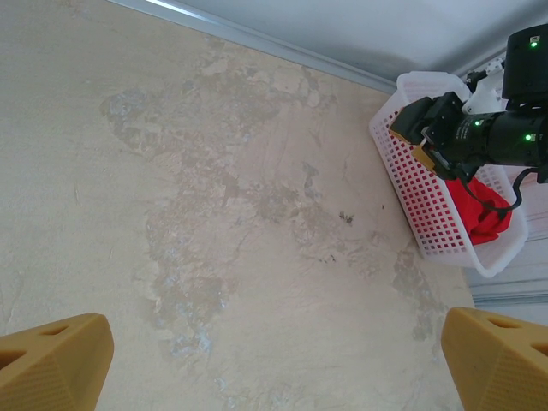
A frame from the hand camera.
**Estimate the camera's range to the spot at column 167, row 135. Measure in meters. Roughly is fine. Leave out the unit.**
0.39

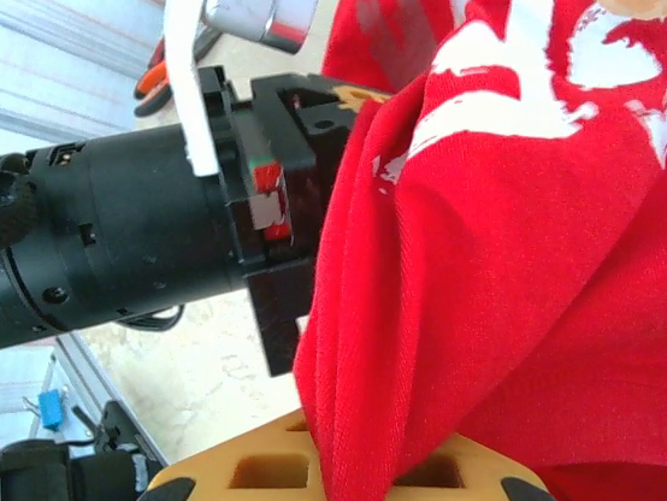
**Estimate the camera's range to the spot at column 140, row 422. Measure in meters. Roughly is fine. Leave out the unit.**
0.52

